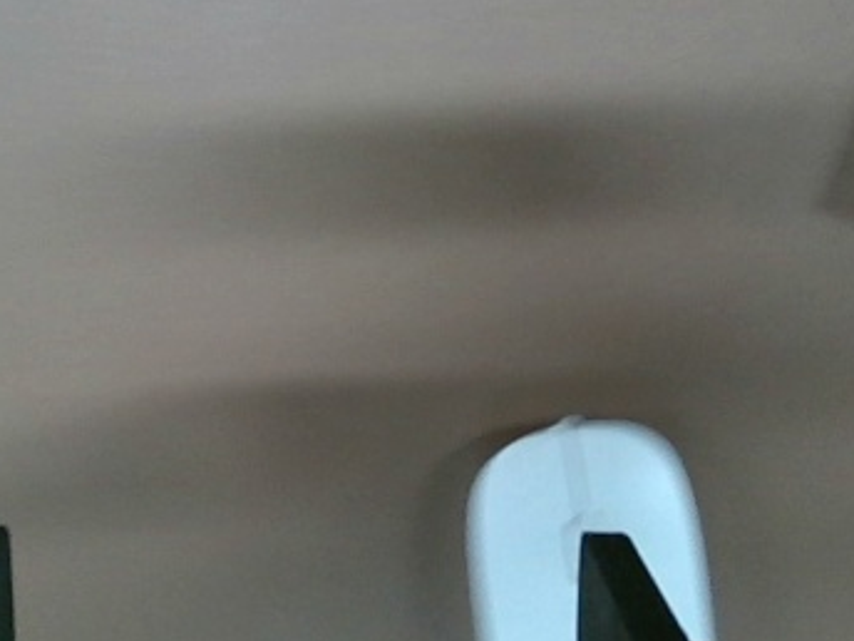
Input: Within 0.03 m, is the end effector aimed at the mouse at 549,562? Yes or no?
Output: No
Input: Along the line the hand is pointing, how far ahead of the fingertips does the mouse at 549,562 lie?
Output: Looks like 0.084 m.
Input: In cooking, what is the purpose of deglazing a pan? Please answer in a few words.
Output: Loosening browned bits for sauce
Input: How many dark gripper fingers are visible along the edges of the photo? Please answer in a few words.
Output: Two fingers
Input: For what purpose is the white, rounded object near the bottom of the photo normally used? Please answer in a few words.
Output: Controlling a computer's cursor
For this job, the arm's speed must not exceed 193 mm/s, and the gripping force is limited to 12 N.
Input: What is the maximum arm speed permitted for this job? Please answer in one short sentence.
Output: The maximum permitted arm speed is 193 mm/s.
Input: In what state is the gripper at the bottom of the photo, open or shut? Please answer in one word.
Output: Open
